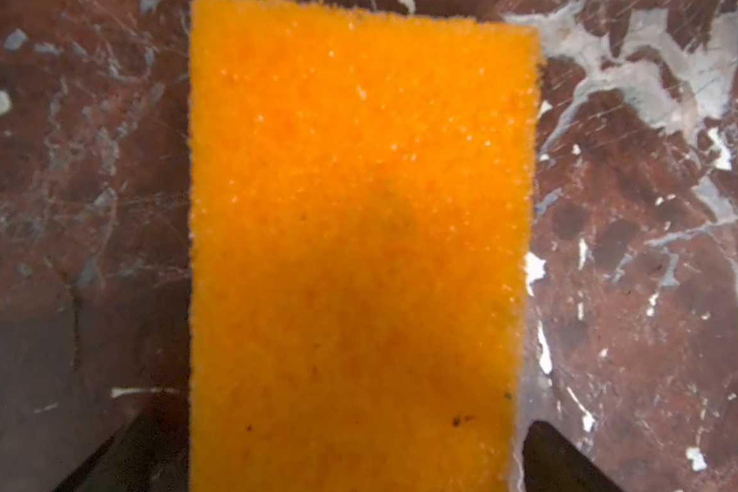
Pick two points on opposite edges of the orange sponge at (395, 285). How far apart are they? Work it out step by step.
Real size ≈ 6.7 cm
Endpoints: (192, 285), (527, 286)
Size in pixels = √((527 − 192)² + (286 − 285)²) = 335 px
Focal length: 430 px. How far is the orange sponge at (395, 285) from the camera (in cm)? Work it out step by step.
Distance from the camera = focal length × real size ÷ size in pixels = 430 × 6.7 ÷ 335 = 8.6 cm
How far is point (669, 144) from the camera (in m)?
0.117
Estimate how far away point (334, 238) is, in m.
0.081
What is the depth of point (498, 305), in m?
0.088
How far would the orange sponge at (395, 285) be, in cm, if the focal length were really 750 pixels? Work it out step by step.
Distance from the camera = focal length × real size ÷ size in pixels = 750 × 6.7 ÷ 335 = 15.0 cm
